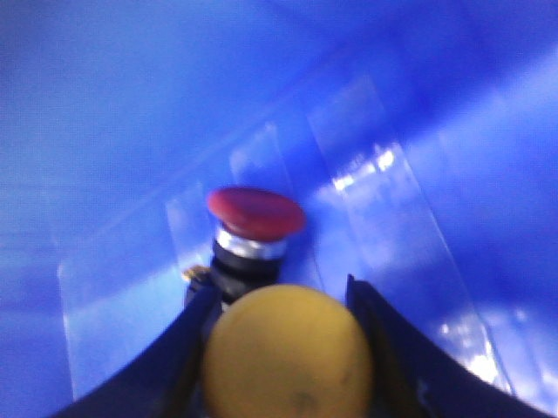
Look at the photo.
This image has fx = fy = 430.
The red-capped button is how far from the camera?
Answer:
Roughly 16.0 centimetres.
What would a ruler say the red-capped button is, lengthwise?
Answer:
Roughly 3.8 centimetres.
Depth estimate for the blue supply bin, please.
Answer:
Roughly 15.8 centimetres.
